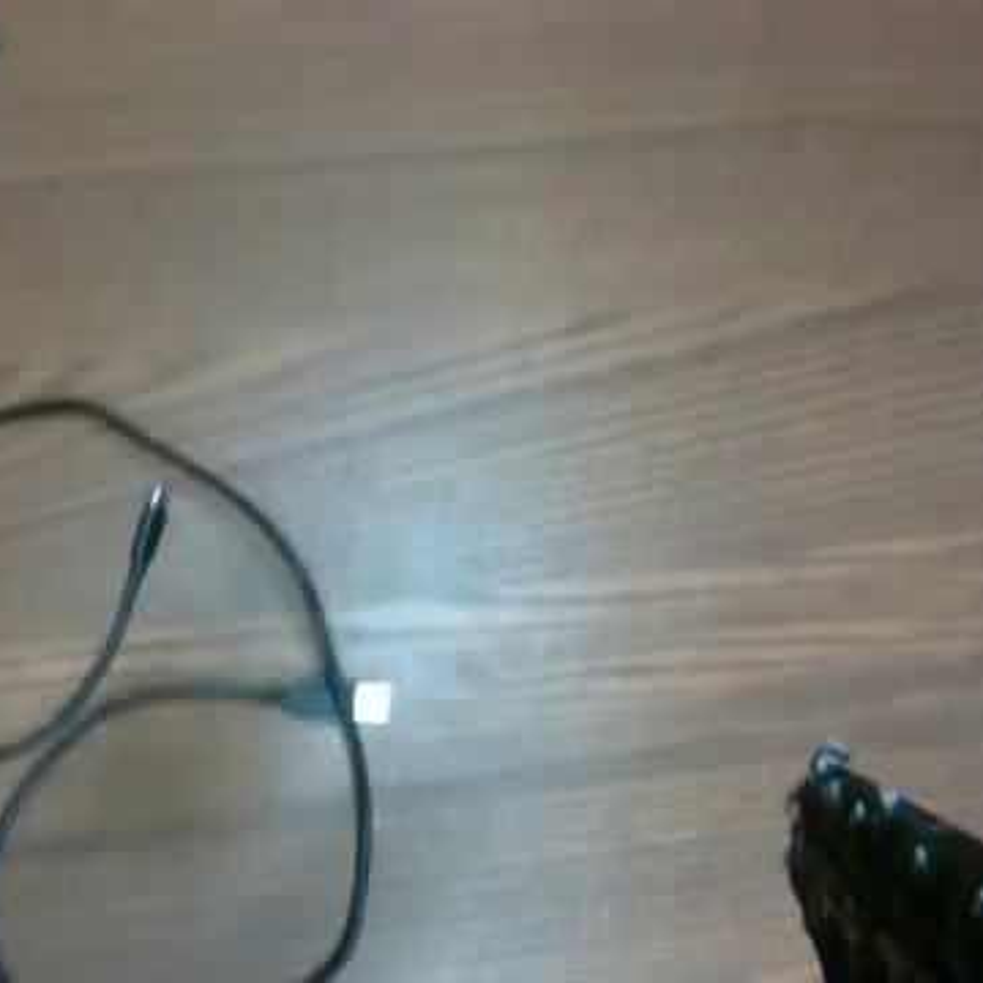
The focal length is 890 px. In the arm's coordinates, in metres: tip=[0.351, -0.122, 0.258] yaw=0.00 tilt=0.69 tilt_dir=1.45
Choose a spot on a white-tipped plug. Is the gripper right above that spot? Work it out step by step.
White-tipped plug: pixel (369, 700)
Where the gripper would land: (298, 726)
Offset right in the image: about 0.029 m
Offset up in the image: about 0.011 m
Image right, in the arm's axes = (cos(yaw), sin(yaw)) = (cos(0.00), sin(0.00)) = (1.000, 0.000)
Image up, in the arm's axes = (-sin(yaw), cos(yaw)) = (0.000, 1.000)
Move = offset right * image right + offset up * image up = 0.029 * (1.000, 0.000) + 0.011 * (0.000, 1.000) = (0.029, 0.011) m
Target = tip + move = (0.351, -0.122) + (0.029, 0.011) = (0.380, -0.111) m
Length of the move = sqrt(0.029^2 + 0.011^2) = 0.031 m
Lined up (within 0.02 m)? 0.031 >= 0.02, so no
